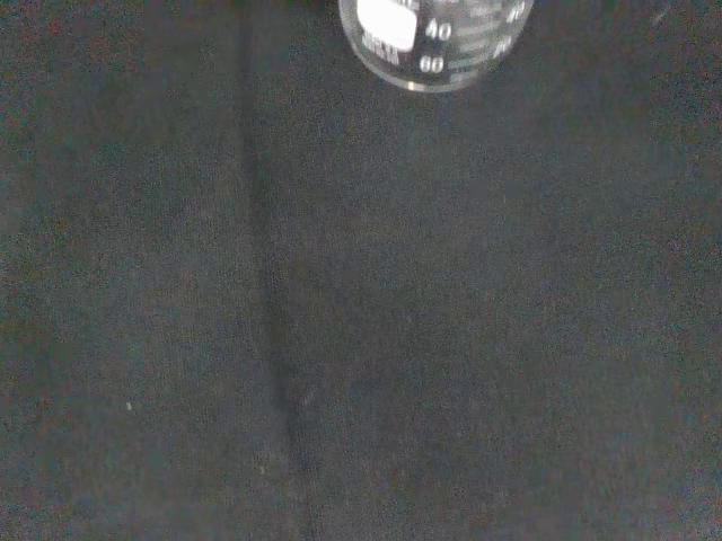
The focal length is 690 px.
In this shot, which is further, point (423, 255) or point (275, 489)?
point (423, 255)

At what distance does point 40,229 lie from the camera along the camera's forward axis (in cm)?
17.2

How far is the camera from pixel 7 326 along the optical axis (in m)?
0.163

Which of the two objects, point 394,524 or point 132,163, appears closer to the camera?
point 394,524

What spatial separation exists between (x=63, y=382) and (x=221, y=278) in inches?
1.68

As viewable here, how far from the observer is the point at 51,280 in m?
0.168

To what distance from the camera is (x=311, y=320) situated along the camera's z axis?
0.168 m

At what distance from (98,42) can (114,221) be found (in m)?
0.056

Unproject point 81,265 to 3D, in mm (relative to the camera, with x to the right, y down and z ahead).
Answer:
(-69, -2, 169)

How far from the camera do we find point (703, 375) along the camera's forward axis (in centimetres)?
16.9

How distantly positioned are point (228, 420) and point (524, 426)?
6.9cm

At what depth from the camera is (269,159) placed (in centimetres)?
18.3

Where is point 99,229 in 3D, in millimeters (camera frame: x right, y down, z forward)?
(-66, -11, 173)

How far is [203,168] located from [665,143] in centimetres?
12.6

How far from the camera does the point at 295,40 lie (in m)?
0.197

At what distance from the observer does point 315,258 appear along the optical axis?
0.570ft

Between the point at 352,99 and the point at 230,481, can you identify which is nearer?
the point at 230,481
